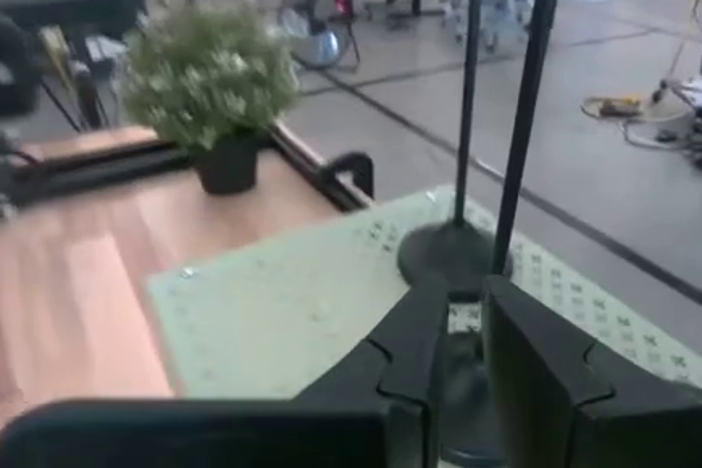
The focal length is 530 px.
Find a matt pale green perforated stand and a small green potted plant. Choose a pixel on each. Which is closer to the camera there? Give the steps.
Matt pale green perforated stand: at (265, 309), depth ≈ 26.9 cm
Small green potted plant: at (208, 84), depth ≈ 50.1 cm
Depths: 26.9 < 50.1
Closer: matt pale green perforated stand
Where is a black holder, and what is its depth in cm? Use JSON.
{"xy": [470, 431], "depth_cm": 20.3}
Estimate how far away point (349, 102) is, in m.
3.05
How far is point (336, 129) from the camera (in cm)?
271.2
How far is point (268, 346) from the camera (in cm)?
24.8
